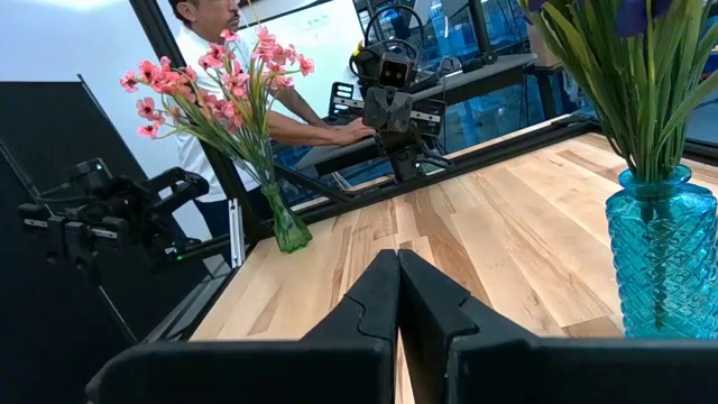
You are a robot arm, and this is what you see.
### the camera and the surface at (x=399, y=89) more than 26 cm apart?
yes

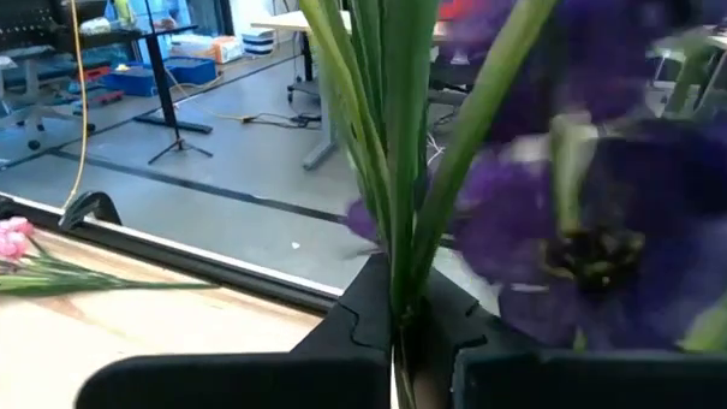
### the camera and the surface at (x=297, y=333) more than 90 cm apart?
no

